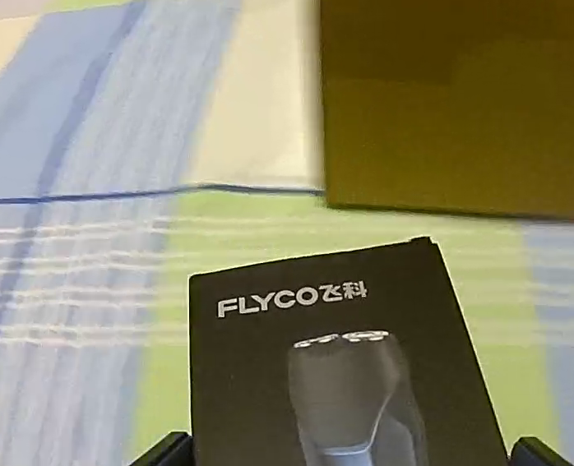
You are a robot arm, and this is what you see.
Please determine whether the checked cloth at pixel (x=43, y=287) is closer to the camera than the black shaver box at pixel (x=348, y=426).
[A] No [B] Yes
A
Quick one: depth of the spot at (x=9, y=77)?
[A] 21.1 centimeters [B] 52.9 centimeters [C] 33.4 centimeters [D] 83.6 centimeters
C
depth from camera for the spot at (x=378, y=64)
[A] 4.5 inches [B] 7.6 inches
B
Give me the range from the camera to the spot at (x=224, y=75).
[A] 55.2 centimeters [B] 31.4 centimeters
B
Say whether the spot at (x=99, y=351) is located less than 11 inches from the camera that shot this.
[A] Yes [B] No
A
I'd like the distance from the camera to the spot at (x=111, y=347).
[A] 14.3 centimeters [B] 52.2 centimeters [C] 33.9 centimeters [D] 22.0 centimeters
D
